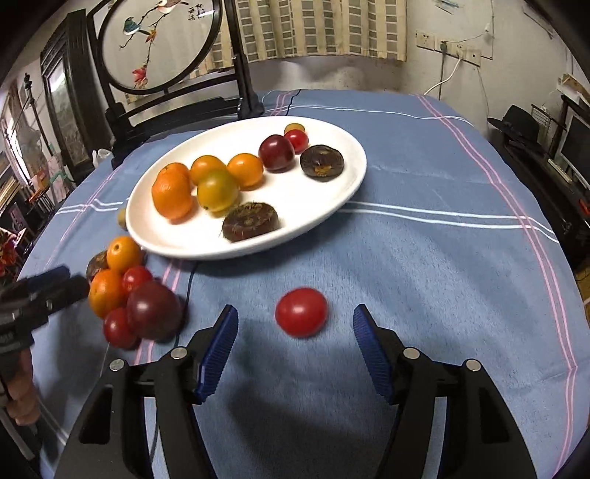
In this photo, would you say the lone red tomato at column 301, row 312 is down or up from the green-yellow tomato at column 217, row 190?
down
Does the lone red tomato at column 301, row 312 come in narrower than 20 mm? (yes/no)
no
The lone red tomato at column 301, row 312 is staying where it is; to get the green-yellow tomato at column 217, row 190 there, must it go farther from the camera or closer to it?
closer
